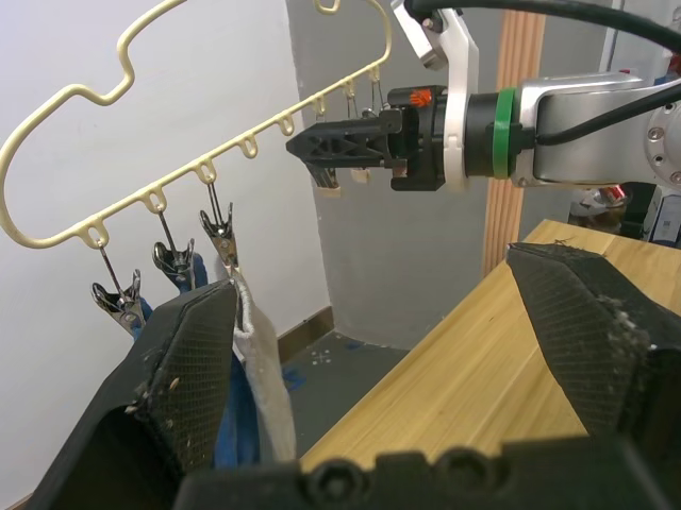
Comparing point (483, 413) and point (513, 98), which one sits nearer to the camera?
point (513, 98)

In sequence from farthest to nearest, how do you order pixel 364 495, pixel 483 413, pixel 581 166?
pixel 483 413 > pixel 581 166 > pixel 364 495

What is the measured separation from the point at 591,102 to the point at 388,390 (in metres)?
0.313

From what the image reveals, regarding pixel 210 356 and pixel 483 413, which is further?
pixel 483 413

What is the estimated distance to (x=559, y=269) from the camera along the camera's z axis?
3.22 inches

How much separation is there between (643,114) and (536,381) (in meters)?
0.305

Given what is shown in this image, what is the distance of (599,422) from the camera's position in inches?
2.83

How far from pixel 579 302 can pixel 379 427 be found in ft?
1.138

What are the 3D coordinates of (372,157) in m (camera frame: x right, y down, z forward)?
(0.019, -0.054, 0.248)

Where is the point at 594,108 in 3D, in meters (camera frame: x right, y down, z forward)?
(0.125, -0.069, 0.206)

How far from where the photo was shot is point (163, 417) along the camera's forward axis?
0.064 metres

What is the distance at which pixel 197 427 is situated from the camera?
75 millimetres

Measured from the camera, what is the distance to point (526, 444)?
5.6 centimetres

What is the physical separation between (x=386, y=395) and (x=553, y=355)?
0.350 meters

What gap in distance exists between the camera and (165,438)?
65mm

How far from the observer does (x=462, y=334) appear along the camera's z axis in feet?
1.595

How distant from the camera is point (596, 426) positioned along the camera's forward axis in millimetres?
73

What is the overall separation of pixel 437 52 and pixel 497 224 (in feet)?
1.377

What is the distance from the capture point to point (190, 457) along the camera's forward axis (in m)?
0.071

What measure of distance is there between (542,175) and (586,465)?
205 millimetres

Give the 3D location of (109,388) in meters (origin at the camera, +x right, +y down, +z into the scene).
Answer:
(-0.036, 0.021, 0.064)

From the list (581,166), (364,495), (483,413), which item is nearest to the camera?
(364,495)

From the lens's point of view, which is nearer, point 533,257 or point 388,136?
point 533,257
